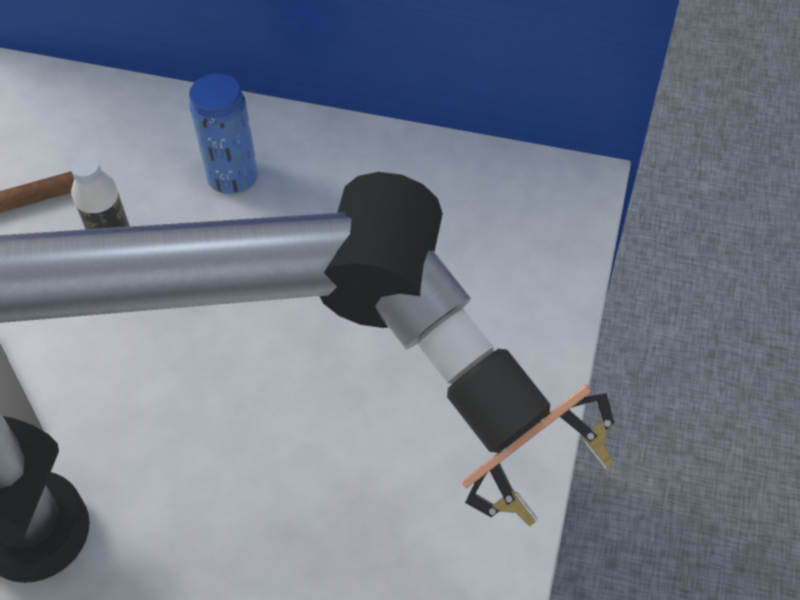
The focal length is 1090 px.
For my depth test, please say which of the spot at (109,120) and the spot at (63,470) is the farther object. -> the spot at (109,120)
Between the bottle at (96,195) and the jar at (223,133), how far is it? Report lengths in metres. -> approx. 0.16m
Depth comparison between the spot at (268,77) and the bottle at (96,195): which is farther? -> the spot at (268,77)
